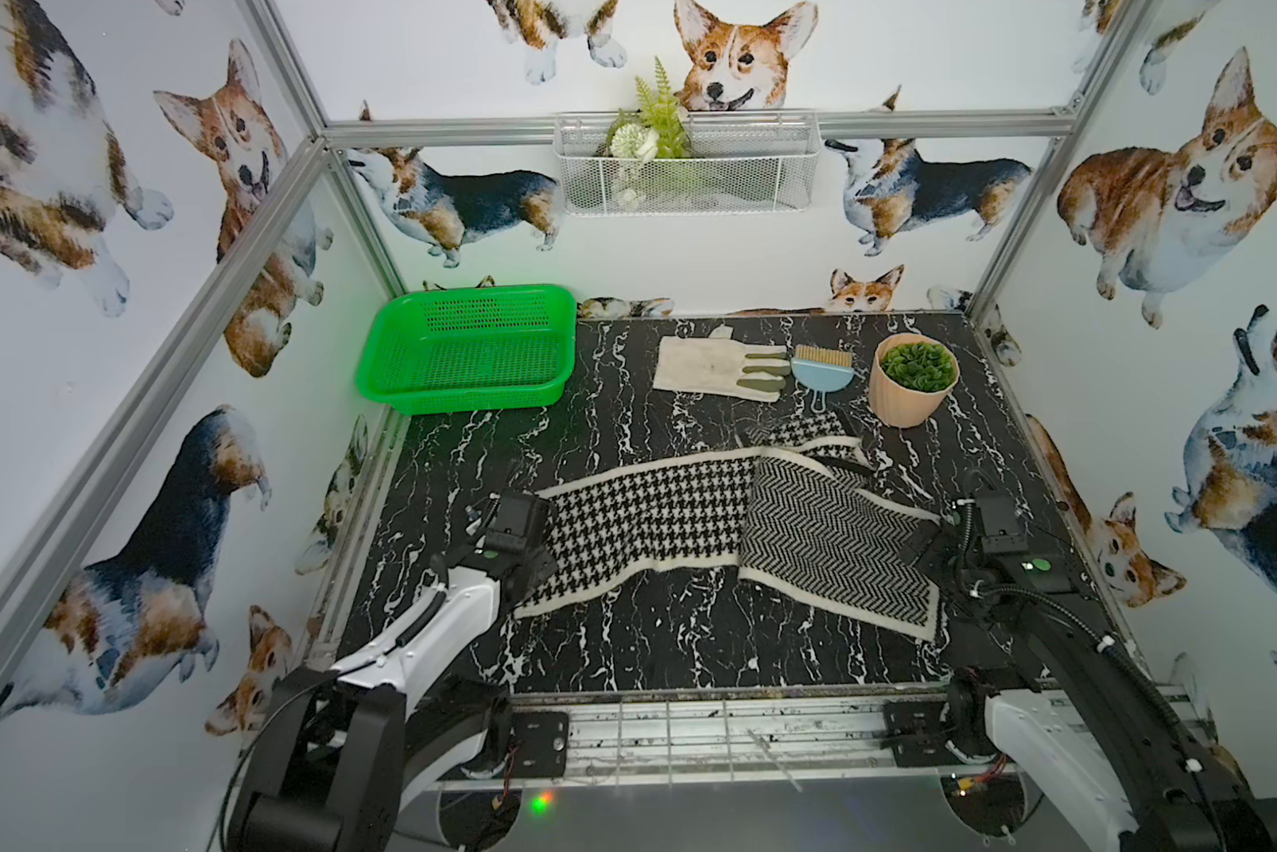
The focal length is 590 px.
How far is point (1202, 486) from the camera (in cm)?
76.6
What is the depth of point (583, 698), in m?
0.803
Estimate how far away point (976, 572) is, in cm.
63.3
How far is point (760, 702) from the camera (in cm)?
78.9
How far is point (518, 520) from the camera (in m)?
0.711
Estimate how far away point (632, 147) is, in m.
0.851
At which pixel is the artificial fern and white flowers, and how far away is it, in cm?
(653, 134), 83.3 cm
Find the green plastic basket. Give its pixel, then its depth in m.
(423, 350), 1.185 m
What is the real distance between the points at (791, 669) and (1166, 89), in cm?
95.0
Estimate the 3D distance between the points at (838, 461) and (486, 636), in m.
0.596
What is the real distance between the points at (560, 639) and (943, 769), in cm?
51.8
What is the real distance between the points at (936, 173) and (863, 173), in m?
0.127
